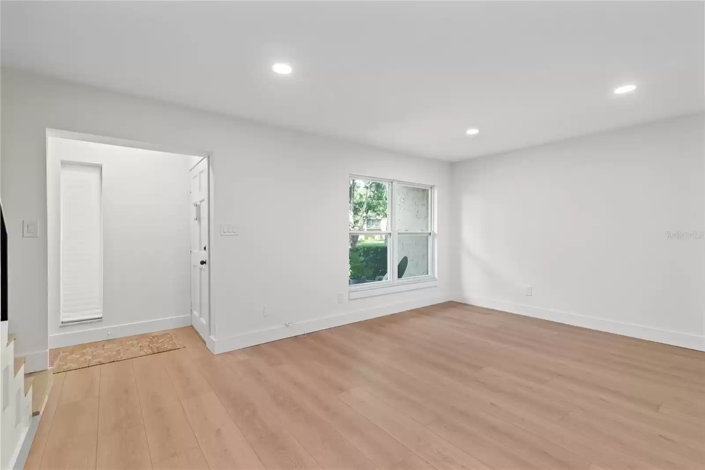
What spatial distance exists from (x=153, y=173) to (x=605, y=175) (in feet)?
18.5

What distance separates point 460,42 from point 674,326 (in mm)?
3880

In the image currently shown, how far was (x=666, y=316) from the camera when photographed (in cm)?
363

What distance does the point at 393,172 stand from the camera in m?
5.03

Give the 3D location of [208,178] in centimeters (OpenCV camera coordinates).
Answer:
(-154, -61, 351)

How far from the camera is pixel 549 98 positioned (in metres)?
3.03

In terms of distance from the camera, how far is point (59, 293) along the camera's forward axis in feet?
11.6

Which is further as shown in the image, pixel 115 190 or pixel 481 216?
pixel 481 216

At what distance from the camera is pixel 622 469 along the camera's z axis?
1.68 metres

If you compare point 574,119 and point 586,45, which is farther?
point 574,119

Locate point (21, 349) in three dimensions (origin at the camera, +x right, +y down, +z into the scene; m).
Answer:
(-2.60, 0.90, 2.58)

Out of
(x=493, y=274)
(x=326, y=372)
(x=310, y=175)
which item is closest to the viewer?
(x=326, y=372)

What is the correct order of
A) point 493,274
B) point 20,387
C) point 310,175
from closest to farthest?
point 20,387 < point 310,175 < point 493,274

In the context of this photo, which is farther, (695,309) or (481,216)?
(481,216)

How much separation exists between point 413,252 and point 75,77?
15.2 ft

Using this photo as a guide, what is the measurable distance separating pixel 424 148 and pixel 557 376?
3.30 metres

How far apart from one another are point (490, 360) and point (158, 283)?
396 centimetres

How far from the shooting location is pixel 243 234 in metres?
3.54

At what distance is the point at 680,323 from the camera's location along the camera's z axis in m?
3.54

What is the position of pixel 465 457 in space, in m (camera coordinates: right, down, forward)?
(0.62, 1.21, 1.79)

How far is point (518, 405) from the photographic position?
7.59 feet

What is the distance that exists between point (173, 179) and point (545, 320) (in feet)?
17.6

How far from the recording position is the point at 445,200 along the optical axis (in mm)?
5812
